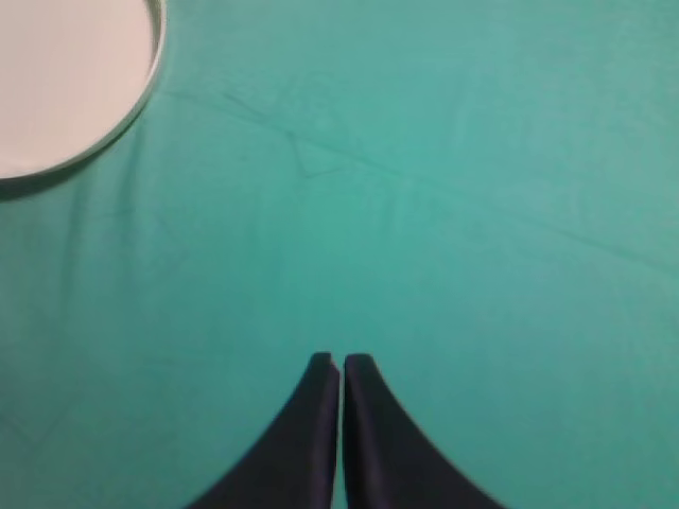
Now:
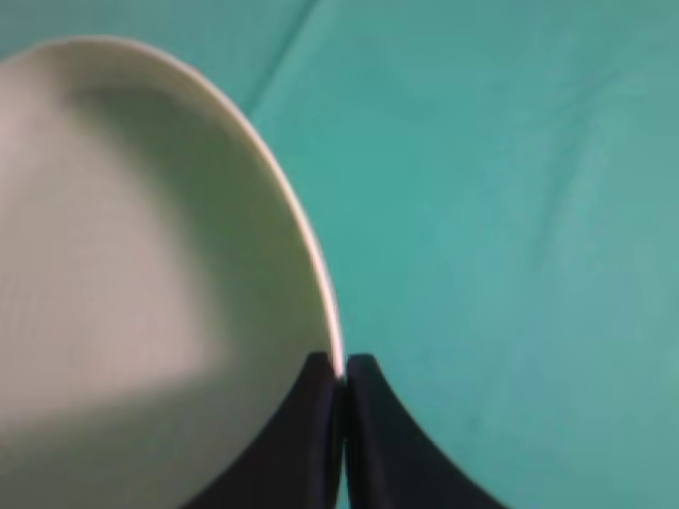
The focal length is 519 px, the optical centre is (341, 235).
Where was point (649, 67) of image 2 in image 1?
out of view
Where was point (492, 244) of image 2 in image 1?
[539, 18]
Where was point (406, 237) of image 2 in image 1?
[459, 17]
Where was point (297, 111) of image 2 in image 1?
out of view
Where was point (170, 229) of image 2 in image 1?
out of view
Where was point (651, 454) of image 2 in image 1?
out of view
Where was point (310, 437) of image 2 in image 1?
on the gripper
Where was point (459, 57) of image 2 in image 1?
out of view
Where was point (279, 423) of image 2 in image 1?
on the gripper
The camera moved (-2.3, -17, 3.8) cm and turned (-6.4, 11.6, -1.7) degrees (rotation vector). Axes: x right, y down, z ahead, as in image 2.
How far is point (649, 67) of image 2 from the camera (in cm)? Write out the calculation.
In image 1: out of view, so can't triangulate
Estimated depth: about 30.3 cm
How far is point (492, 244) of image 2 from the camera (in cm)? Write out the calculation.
In image 1: (539, 18)
Lens distortion: small
Corrected for the turn = (539, 18) rotated by (6.4, -11.6, 1.7) degrees = (440, -34)
Shift in y = -34 - 244 = -278 px
Pixels from centre = -34 - 235 = -269 px
Depth = (focal length * move down - pixels from centre * move ahead) / shift = (519 * (-17) - (-269) * 3.8) / (-278) = (-8823 - (-1022.2)) / (-278) = -7800.8 / (-278) = 28.1 cm
